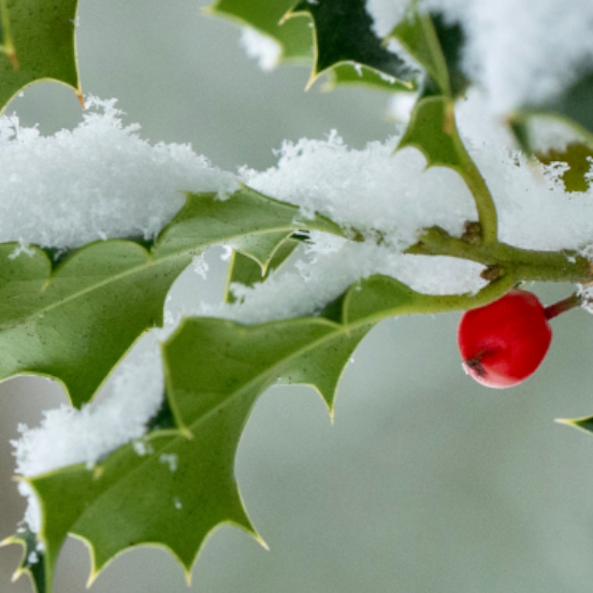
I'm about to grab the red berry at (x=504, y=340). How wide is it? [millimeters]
9 mm

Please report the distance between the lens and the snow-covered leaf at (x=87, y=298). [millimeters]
124 mm

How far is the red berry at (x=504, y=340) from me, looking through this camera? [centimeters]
12.8 cm

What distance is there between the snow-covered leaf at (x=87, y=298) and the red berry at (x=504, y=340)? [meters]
0.041 m

